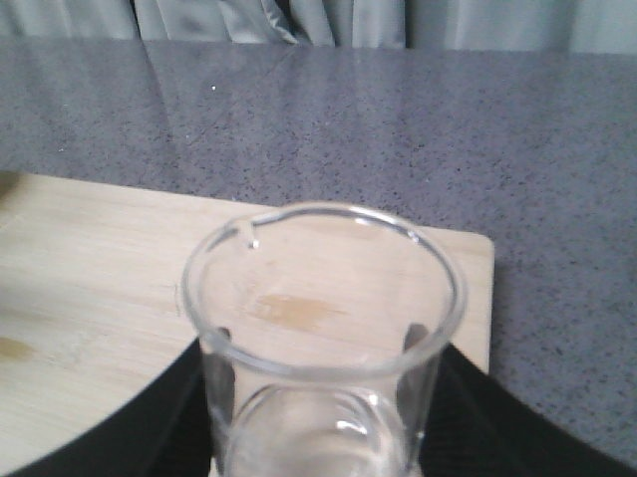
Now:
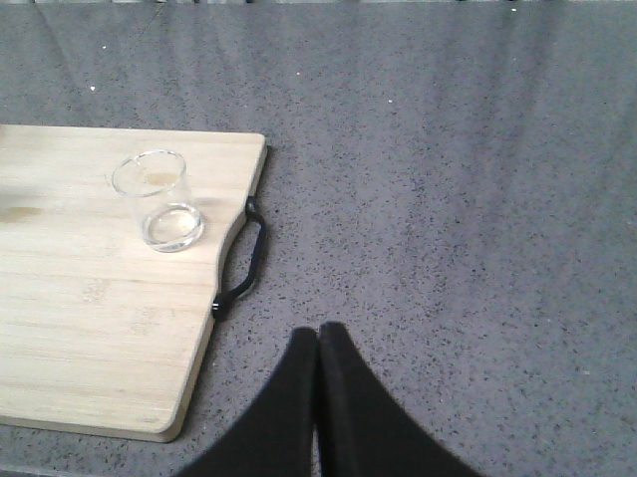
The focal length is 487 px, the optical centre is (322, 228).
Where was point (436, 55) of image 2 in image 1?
out of view
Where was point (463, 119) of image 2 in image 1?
out of view
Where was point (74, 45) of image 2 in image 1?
[175, 83]
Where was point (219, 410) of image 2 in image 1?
out of view
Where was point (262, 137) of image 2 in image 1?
[489, 243]
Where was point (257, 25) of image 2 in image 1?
[427, 72]
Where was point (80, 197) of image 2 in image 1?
[118, 332]
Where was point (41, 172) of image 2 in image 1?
[65, 266]
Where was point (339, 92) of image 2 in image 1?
[597, 170]
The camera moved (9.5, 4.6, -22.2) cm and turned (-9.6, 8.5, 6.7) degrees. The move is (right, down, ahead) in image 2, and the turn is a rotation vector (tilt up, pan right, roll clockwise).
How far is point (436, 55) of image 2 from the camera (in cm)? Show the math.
Same point in image 1: out of view, so can't triangulate
Estimated depth ≈ 57.1 cm
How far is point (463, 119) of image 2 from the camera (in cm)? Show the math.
Same point in image 1: out of view, so can't triangulate
Estimated depth ≈ 48.2 cm
